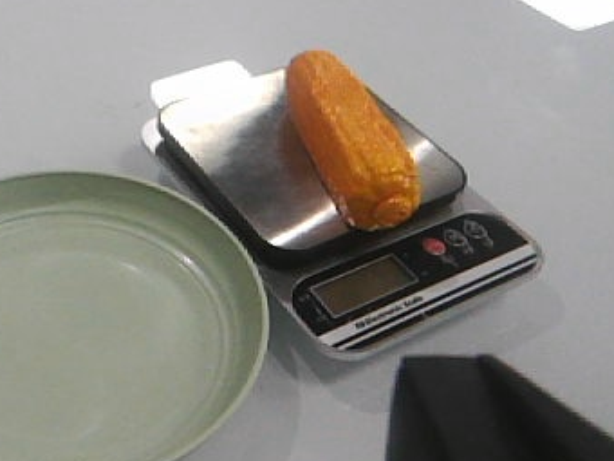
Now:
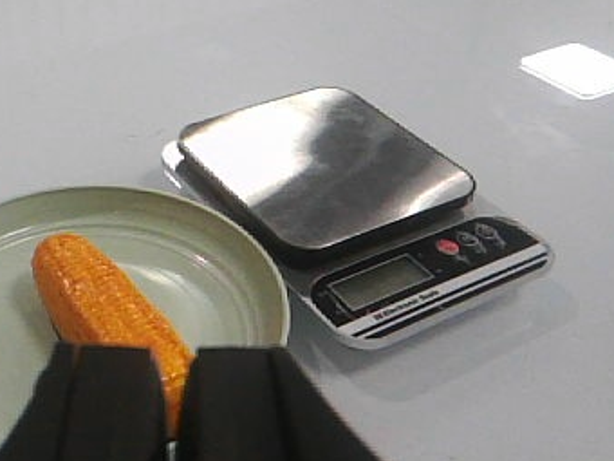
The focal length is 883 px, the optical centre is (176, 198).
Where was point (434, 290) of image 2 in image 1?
[418, 295]
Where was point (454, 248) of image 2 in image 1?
[440, 248]
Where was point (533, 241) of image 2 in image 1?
[522, 241]
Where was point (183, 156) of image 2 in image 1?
[162, 138]
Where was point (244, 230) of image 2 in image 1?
[224, 225]
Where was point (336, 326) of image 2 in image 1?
[317, 335]
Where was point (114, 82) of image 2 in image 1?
[94, 44]
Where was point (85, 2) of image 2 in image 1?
out of view
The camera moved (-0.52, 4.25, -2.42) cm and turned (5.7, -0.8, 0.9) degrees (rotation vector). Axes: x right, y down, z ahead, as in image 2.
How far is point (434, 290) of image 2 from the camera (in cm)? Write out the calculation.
In image 1: (418, 295)
Lens distortion: small
With the camera's turn undone = (418, 295) rotated by (-5.7, 0.8, -0.9) degrees = (438, 382)
Shift in y = 382 − 290 = 92 px
Pixels from centre = 382 − 198 = 184 px
Depth = (focal length × move down − pixels from centre × move ahead) ÷ shift = (883 × 4.25 − 184 × (-2.42)) ÷ 92 = (3752.75 − (-445.28)) ÷ 92 = 4198.03 ÷ 92 = 45.6 cm
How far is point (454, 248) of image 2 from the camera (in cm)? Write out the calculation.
In image 1: (440, 248)
Lens distortion: small
With the camera's turn undone = (440, 248) rotated by (-5.7, 0.8, -0.9) degrees = (458, 333)
Shift in y = 333 − 248 = 85 px
Pixels from centre = 333 − 198 = 135 px
Depth = (focal length × move down − pixels from centre × move ahead) ÷ shift = (883 × 4.25 − 135 × (-2.42)) ÷ 85 = (3752.75 − (-326.7)) ÷ 85 = 4079.45 ÷ 85 = 48.0 cm
